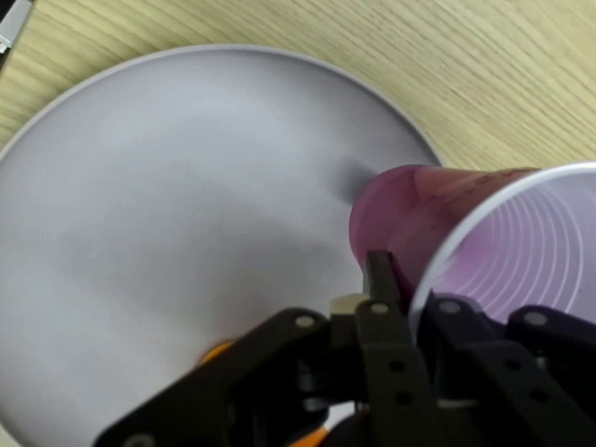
### What's the distance from my viewpoint to the point at (183, 250)?
1. 26.9 cm
2. 130.3 cm
3. 45.5 cm
4. 77.0 cm
1

### What's the depth to the point at (482, 3)?
1. 10.1 cm
2. 6.3 cm
3. 16.3 cm
4. 26.3 cm
4

### closest to cam between the point at (109, 376) and the point at (24, 197)?
1. the point at (109, 376)
2. the point at (24, 197)
2

### Checking: how far is the point at (310, 80) from my camera right now?
1. 12.3 cm
2. 6.0 cm
3. 25.2 cm
3

